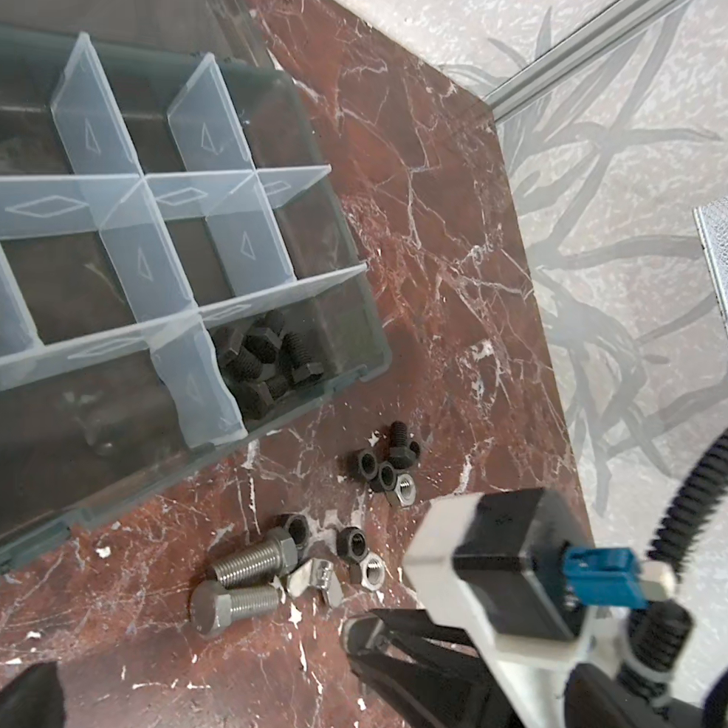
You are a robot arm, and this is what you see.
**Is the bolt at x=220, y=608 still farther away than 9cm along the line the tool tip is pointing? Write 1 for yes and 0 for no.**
1

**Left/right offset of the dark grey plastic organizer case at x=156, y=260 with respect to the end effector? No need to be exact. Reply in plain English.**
The side offset from the fingertips to the dark grey plastic organizer case works out to 8cm left.

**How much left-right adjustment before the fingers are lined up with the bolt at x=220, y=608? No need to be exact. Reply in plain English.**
The off-center distance of the bolt at x=220, y=608 from the gripper centerline is 5cm left.

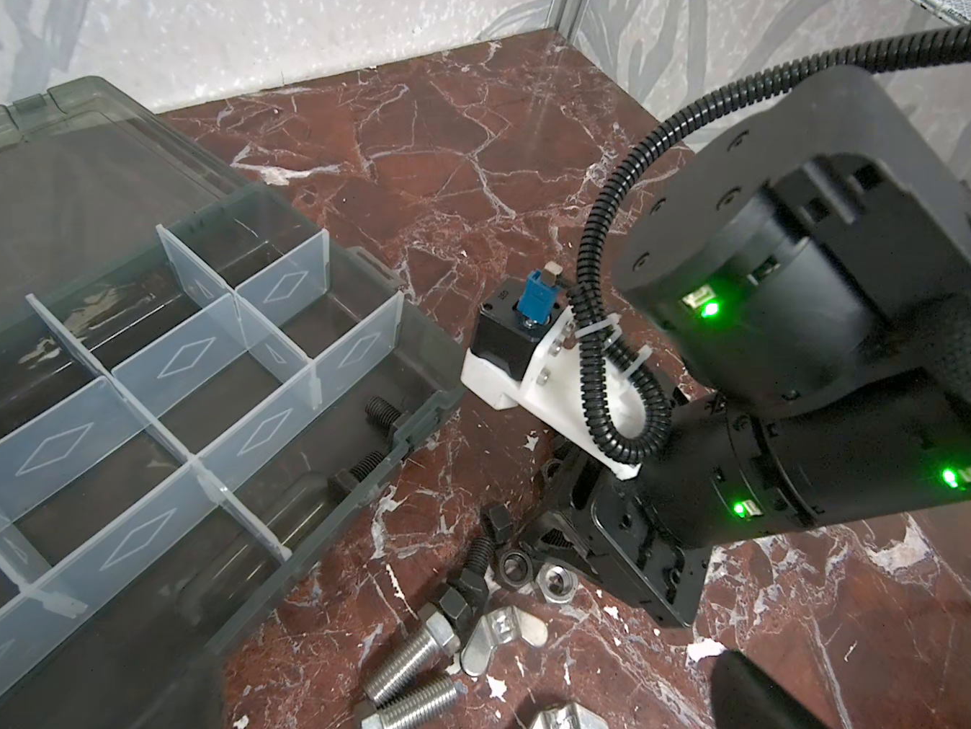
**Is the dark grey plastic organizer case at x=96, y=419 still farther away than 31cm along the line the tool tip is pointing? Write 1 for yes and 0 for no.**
0

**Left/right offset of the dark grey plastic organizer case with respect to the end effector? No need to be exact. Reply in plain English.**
The side offset from the fingertips to the dark grey plastic organizer case works out to 19cm left.

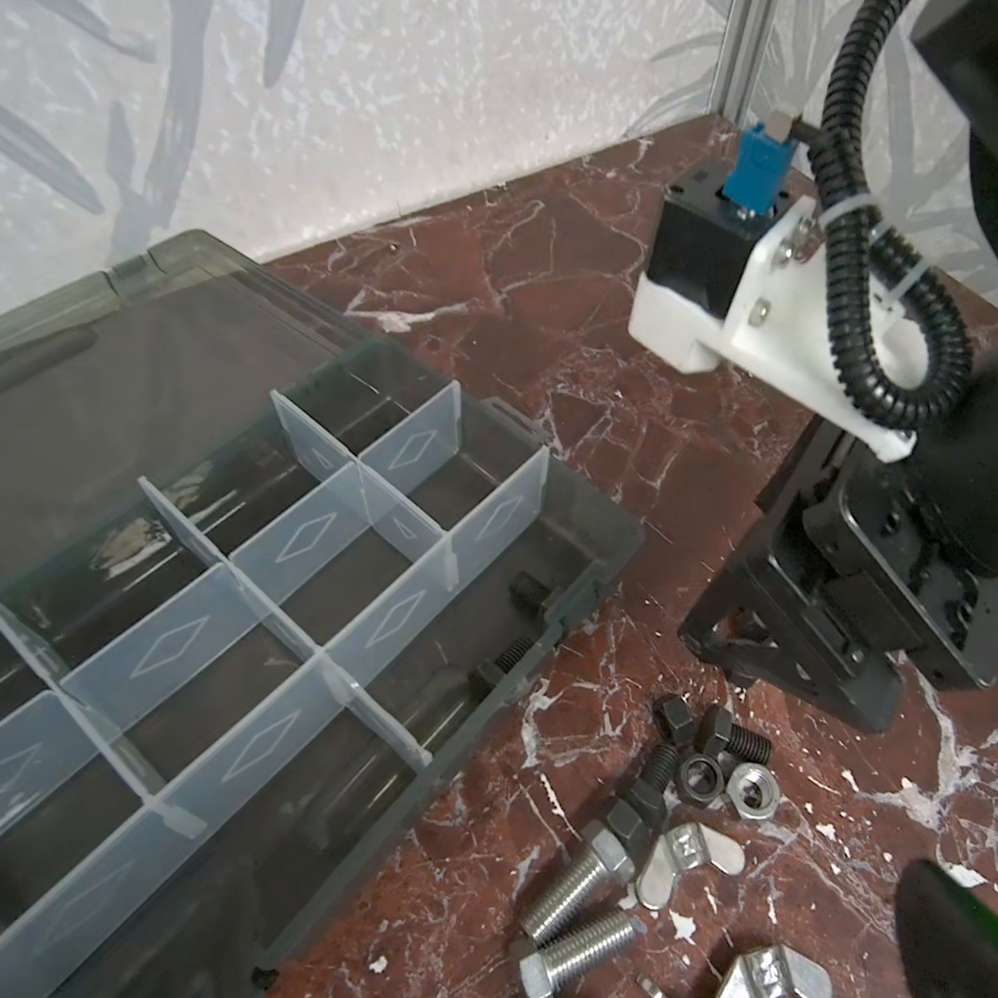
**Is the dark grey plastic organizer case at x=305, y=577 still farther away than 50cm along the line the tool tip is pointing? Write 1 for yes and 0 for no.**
0

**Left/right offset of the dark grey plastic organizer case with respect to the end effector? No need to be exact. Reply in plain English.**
The side offset from the fingertips to the dark grey plastic organizer case works out to 14cm left.

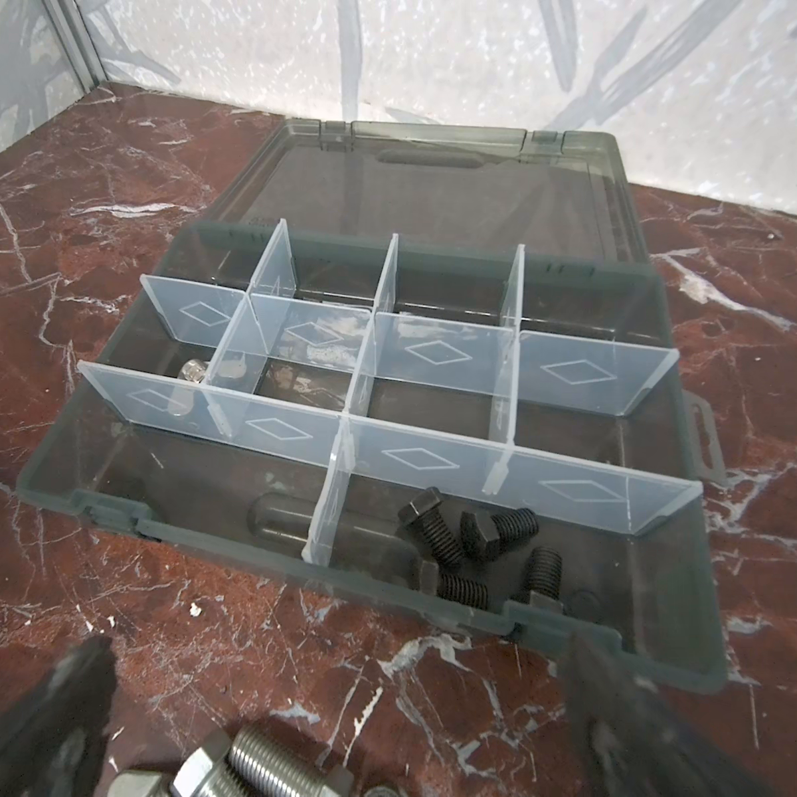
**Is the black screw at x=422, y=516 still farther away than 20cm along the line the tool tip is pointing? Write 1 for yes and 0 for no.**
0

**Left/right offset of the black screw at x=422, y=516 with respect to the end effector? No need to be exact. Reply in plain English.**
The side offset from the fingertips to the black screw at x=422, y=516 works out to 5cm right.

